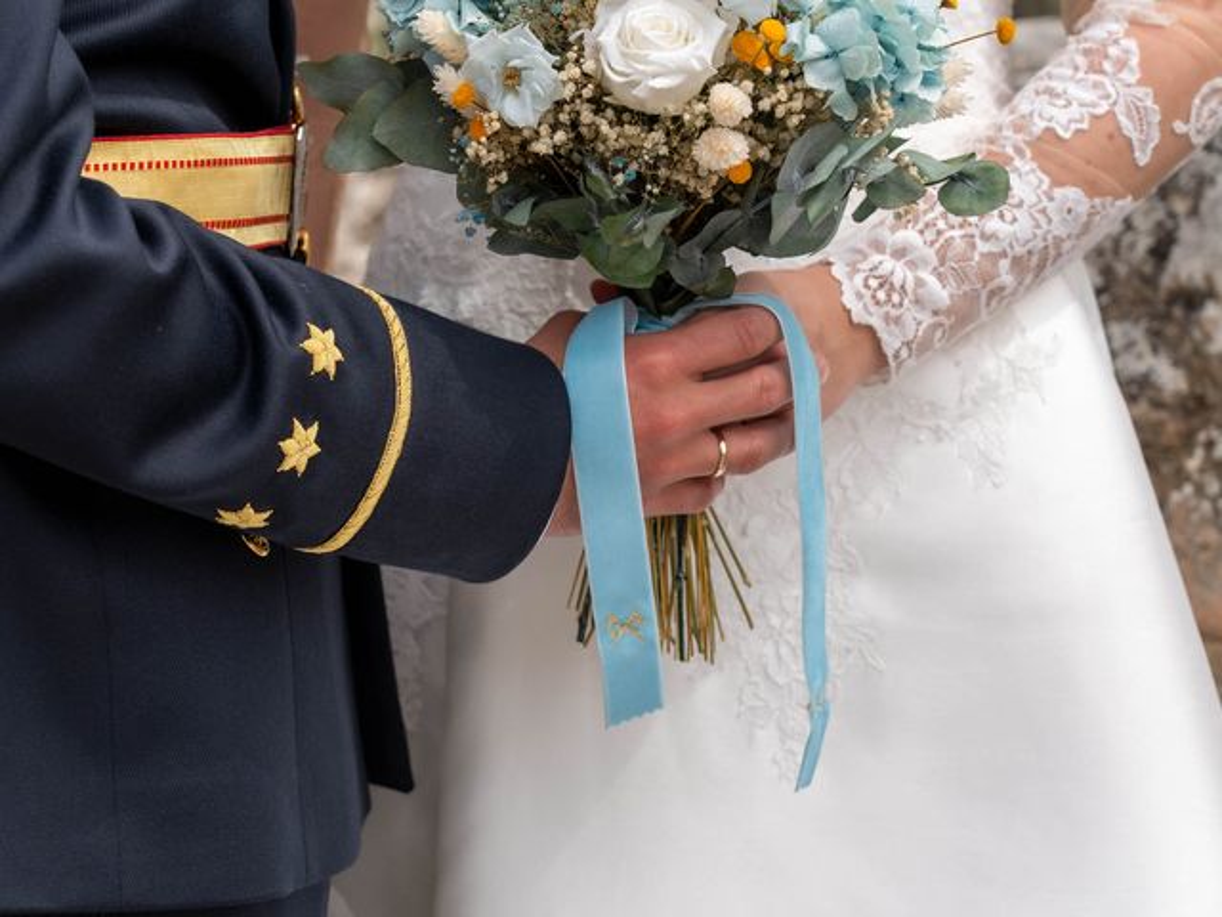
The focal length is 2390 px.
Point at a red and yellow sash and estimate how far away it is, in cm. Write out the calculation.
Location: (210, 178)
Edges: (88, 157), (296, 195)
Apparent span = sqrt((296 - 88)**2 + (195 - 157)**2) = 211 px
Real span ~ 9.4 cm
Depth = focal length * real span / apparent span = 2390 * 9.4 / 211 = 106.5 cm
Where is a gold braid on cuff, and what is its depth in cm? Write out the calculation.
Location: (390, 440)
Edges: (340, 549), (398, 314)
Apparent span = sqrt((398 - 340)**2 + (549 - 314)**2) = 242 px
Real span ~ 10.3 cm
Depth = focal length * real span / apparent span = 2390 * 10.3 / 242 = 101.7 cm
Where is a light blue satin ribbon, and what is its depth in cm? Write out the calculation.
Location: (627, 516)
Edges: (623, 298), (799, 788)
Apparent span = sqrt((799 - 623)**2 + (788 - 298)**2) = 521 px
Real span ~ 23.8 cm
Depth = focal length * real span / apparent span = 2390 * 23.8 / 521 = 109.2 cm
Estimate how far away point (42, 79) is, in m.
0.935
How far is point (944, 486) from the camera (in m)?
1.257
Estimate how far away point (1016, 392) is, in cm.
125.7
